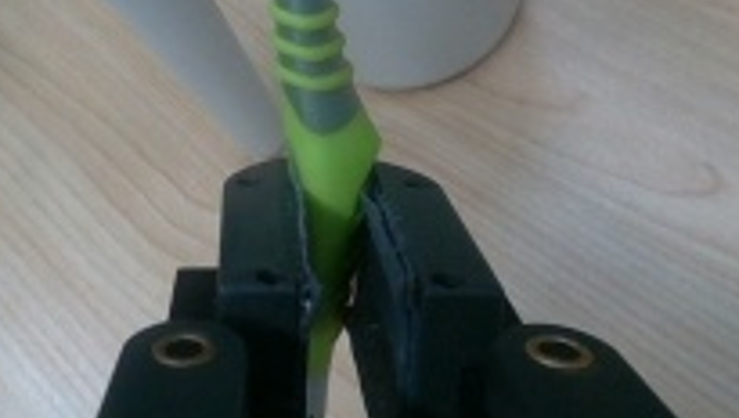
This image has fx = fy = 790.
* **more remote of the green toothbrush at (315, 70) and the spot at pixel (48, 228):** The spot at pixel (48, 228).
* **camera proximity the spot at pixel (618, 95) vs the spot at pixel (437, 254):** The spot at pixel (437, 254).
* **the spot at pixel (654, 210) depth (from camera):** 222 mm.
